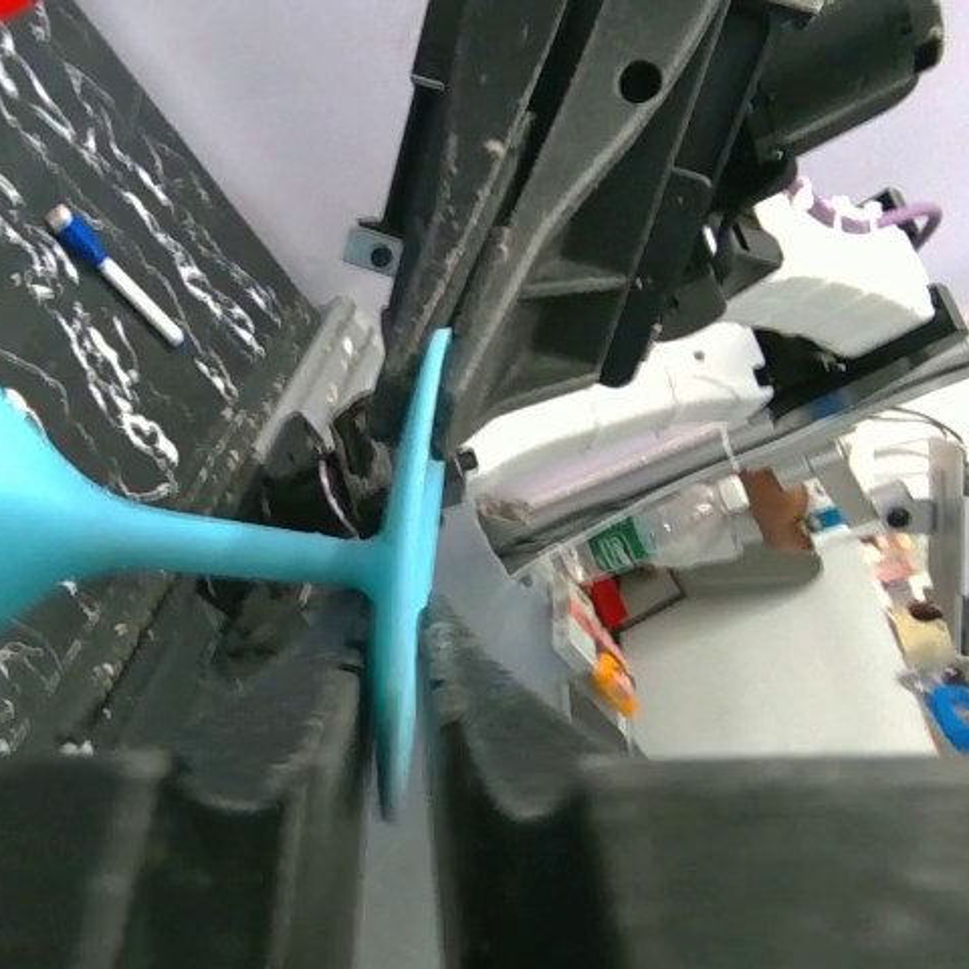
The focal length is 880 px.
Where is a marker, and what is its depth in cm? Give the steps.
Location: (73, 233)
Edges: (52, 209), (176, 348)
Size in pixels = sqrt((176 - 52)**2 + (348 - 209)**2) = 186 px
Physical size ~ 11.2 cm
Distance from the camera = focal length * physical size / size in pixels = 880 * 11.2 / 186 = 53.0 cm
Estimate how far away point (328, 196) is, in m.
0.76
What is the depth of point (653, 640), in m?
3.14
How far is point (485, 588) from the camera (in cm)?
84.2
